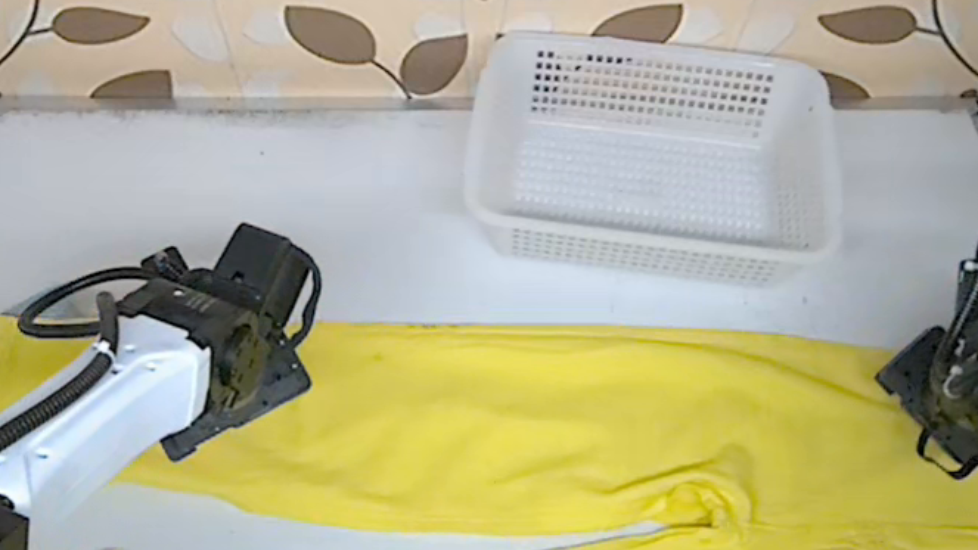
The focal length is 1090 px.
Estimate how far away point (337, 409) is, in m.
0.986
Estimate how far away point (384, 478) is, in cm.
94.5
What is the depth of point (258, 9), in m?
1.172
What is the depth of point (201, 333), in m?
0.630
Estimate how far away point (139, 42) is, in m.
1.198
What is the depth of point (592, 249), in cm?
103.3
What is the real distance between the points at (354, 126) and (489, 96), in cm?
18.4
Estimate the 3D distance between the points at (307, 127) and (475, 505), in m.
0.484
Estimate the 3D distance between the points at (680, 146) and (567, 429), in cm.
37.0
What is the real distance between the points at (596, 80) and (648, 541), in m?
0.493
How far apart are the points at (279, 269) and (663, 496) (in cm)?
40.4
